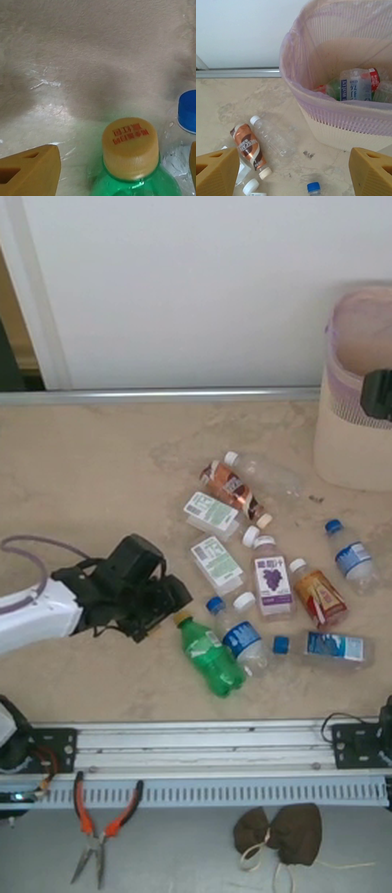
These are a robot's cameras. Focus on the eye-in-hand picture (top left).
Aligning with the green bottle at <131, 184>. Lateral correction? Vertical correction? A rough figure will do. Use a full sentence. Pointing the fingers straight at the green bottle at <131, 184> calls for a shift of 0 cm to the right and 3 cm down.
how far away is the green bottle at <131, 184> from the camera in this shot
A rough figure will do. Use a full sentence. From the lens, the green bottle at <131, 184> is about 11 cm away.
